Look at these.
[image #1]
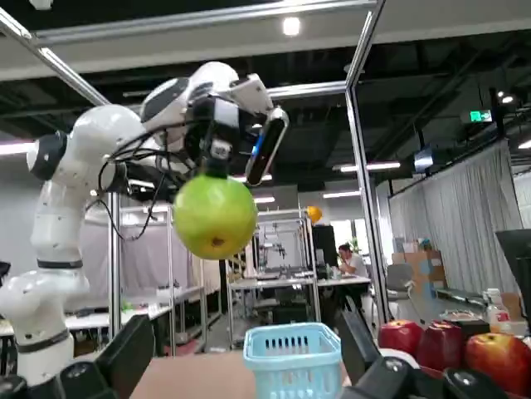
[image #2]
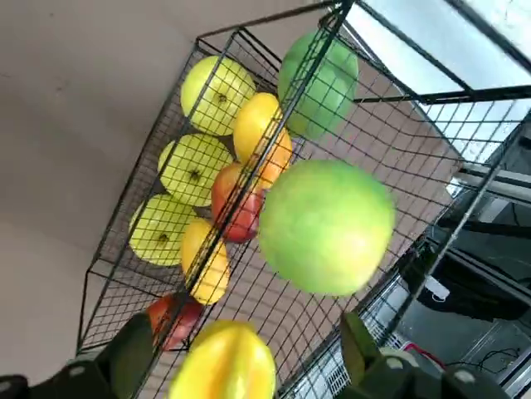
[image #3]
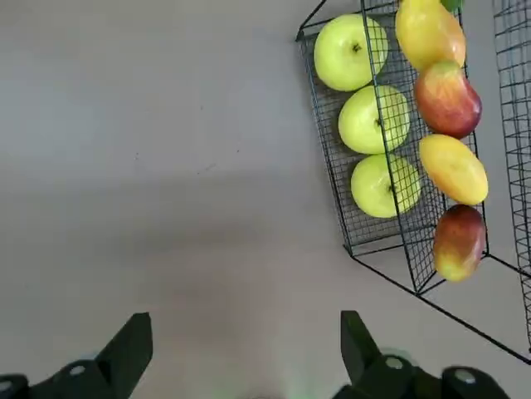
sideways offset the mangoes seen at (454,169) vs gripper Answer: right 9.2 inches
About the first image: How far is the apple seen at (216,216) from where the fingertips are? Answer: around 7.1 inches
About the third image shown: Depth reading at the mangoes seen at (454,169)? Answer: around 15.2 inches
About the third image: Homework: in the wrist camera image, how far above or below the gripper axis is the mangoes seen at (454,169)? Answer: up 2.6 inches
